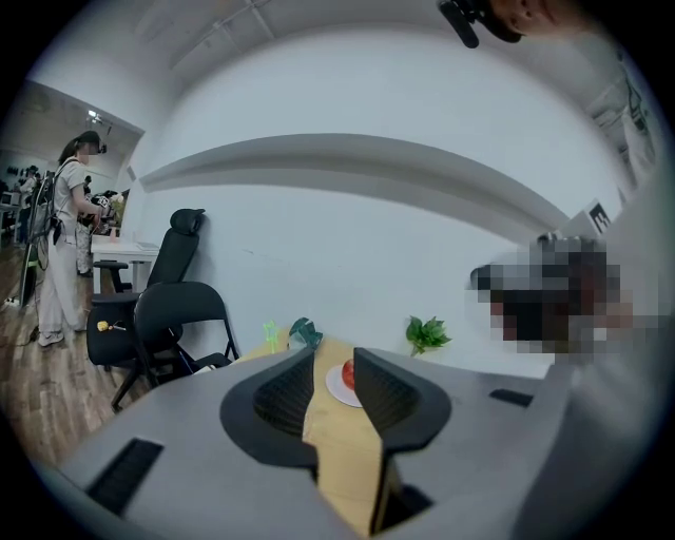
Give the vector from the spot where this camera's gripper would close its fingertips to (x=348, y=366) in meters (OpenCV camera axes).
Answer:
(0.021, 0.198, 0.266)

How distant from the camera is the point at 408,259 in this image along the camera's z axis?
58.7 centimetres

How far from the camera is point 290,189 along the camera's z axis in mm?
696

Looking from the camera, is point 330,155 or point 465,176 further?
point 330,155

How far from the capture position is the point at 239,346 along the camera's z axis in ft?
2.57

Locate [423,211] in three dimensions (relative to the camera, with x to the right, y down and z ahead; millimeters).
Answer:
(344, -234, 570)

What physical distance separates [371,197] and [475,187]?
452 millimetres

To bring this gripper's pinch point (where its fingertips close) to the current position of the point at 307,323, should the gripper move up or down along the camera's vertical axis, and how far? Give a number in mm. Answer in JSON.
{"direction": "down", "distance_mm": 145}

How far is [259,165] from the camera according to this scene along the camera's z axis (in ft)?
2.43

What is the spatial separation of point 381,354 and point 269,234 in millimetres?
751

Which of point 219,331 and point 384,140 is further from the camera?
point 219,331

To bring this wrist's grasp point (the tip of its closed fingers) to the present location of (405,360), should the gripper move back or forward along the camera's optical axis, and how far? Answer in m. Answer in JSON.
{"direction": "back", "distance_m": 0.028}

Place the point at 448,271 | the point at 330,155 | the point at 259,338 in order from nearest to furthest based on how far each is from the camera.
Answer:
1. the point at 448,271
2. the point at 330,155
3. the point at 259,338

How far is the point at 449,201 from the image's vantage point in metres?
0.54

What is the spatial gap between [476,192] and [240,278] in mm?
1187

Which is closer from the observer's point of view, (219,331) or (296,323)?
(296,323)

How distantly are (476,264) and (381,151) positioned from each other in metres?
0.58

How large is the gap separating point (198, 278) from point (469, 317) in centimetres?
149.8

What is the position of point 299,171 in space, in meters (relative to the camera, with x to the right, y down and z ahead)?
(-0.185, -0.477, 0.687)

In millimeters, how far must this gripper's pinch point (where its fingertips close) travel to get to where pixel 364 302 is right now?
530

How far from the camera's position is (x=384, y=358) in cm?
9.0

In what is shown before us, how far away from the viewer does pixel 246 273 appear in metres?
0.75

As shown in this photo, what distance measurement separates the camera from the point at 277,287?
71.0 centimetres

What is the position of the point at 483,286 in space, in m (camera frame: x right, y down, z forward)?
(0.126, 0.014, 0.108)

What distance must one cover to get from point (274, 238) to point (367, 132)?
1.909 ft

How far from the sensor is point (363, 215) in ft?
2.04

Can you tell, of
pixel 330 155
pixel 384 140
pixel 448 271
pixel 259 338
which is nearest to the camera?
pixel 384 140
